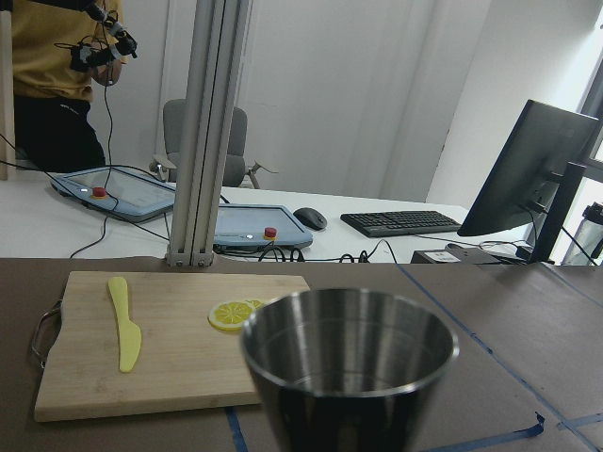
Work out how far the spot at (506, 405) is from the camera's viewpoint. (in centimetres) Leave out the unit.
53.2

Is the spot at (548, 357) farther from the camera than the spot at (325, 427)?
Yes

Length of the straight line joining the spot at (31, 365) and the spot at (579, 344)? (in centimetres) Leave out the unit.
77.8

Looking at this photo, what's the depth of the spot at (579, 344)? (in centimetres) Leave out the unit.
71.4

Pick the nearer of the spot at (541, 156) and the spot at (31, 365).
spot at (31, 365)

